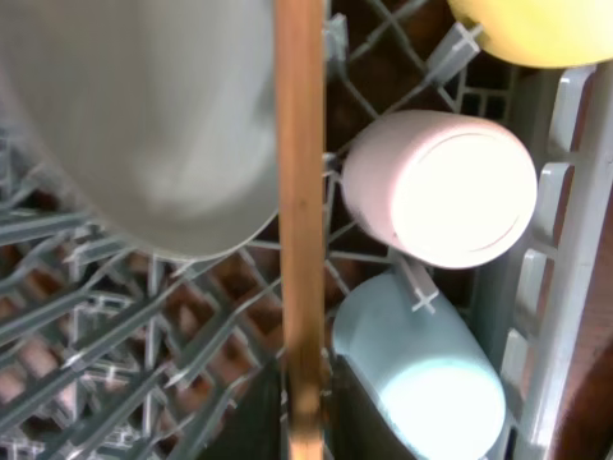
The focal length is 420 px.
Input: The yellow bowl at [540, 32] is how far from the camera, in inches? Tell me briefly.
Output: From the viewpoint of this photo, the yellow bowl at [540, 32] is 5.5 inches away.
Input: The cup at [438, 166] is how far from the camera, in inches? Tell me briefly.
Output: From the viewpoint of this photo, the cup at [438, 166] is 5.9 inches away.
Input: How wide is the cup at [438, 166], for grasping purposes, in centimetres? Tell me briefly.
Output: From the image, the width of the cup at [438, 166] is estimated at 5.5 centimetres.
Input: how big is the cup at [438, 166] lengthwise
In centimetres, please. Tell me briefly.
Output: The longest side of the cup at [438, 166] is approximately 8.6 centimetres.
